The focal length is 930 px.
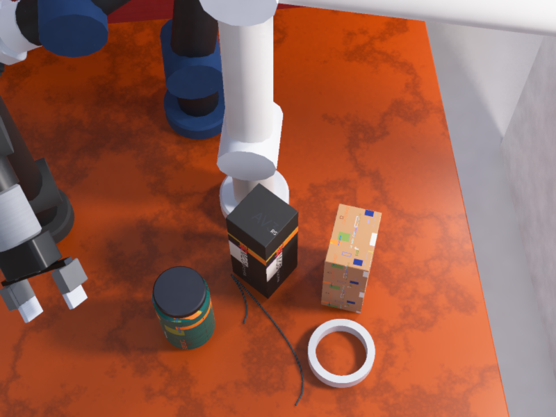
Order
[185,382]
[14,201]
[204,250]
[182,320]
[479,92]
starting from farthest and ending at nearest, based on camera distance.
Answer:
[479,92], [204,250], [185,382], [182,320], [14,201]

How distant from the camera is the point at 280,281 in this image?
1.404 m

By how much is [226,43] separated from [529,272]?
1235 mm

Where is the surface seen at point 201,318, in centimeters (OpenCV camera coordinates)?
(-10.6, 15.3, 128.6)

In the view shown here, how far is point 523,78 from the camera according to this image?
7.624 feet

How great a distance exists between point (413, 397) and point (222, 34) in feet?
1.986

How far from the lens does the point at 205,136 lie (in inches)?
60.14

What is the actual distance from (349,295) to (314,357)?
10.4cm

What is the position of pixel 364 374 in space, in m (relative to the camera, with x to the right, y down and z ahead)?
(0.124, 0.238, 1.330)

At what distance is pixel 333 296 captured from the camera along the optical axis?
1363 millimetres

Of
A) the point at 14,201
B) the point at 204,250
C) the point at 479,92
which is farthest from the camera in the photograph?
the point at 479,92

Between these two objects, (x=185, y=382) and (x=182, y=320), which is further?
(x=185, y=382)

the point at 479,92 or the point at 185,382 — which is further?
the point at 479,92

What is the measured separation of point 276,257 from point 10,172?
44.5 cm

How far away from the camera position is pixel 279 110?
1.307 metres

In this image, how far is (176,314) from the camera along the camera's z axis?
4.096 ft

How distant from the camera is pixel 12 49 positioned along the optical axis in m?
1.262

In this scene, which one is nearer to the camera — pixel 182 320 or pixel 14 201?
pixel 14 201

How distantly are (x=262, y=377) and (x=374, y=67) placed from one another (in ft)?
1.903

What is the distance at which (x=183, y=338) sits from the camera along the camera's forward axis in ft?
4.347

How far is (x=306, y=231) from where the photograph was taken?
1.460 m

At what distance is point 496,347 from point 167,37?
104.2 centimetres

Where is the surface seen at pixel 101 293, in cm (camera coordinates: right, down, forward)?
(-27.0, 13.0, 141.6)
